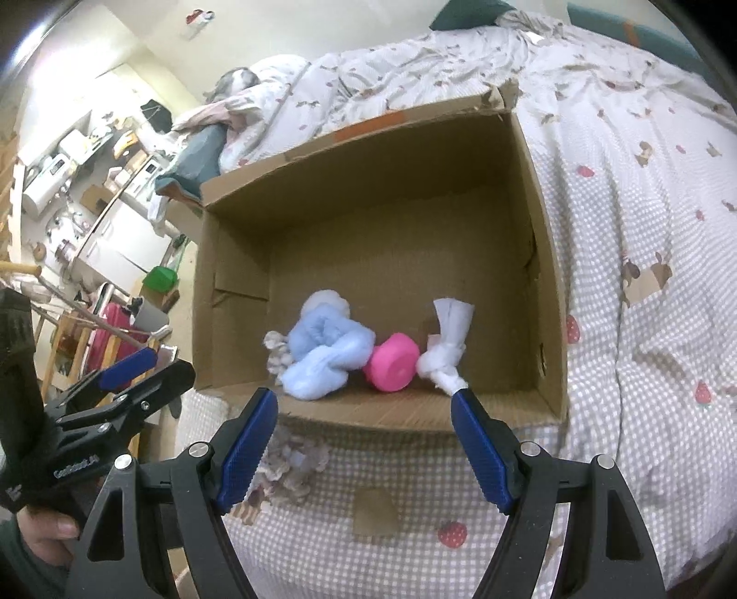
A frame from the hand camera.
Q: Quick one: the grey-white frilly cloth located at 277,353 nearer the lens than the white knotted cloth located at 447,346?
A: No.
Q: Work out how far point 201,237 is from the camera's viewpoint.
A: Around 23.4 cm.
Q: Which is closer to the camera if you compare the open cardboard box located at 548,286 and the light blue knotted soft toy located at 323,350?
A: The open cardboard box.
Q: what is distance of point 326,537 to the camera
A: Around 18.8 cm.
